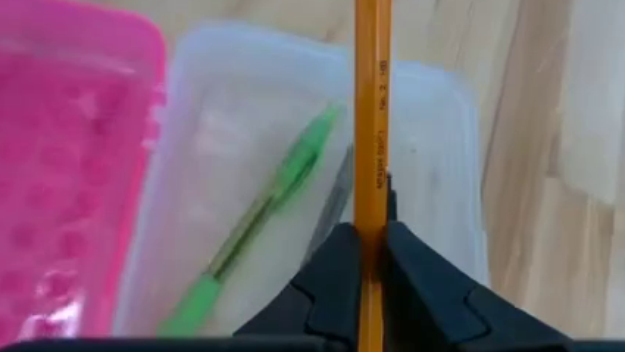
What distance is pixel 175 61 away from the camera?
0.621 ft

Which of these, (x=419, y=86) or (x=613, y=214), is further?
(x=613, y=214)

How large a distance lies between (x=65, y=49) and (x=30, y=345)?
0.681 feet

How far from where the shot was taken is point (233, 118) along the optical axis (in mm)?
222

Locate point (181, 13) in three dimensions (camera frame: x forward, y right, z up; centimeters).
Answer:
(24.3, -6.6, 8.3)

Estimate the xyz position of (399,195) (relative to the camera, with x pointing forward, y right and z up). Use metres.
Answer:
(0.230, 0.042, -0.009)

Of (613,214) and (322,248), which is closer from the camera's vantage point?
(322,248)

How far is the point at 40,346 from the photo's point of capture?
3.6 cm

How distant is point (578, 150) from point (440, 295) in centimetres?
23.5

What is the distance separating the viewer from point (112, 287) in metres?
0.19

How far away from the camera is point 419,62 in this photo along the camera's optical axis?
26.2cm

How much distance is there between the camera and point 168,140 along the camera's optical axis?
0.605ft

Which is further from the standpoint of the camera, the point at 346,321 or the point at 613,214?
the point at 613,214

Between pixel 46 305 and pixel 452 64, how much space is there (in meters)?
0.23

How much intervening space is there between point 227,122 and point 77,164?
2.56 inches

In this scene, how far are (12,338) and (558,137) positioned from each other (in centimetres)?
27.5

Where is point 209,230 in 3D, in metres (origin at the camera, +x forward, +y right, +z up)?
(0.201, -0.043, -0.023)

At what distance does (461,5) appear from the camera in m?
0.28

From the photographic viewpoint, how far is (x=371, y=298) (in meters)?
0.10

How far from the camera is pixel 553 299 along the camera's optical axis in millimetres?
228

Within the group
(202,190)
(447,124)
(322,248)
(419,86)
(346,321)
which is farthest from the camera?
(447,124)

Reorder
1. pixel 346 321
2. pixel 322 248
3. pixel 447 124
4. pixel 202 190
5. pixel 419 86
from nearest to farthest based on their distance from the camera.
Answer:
pixel 346 321 → pixel 322 248 → pixel 202 190 → pixel 419 86 → pixel 447 124

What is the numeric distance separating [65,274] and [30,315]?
0.059 feet
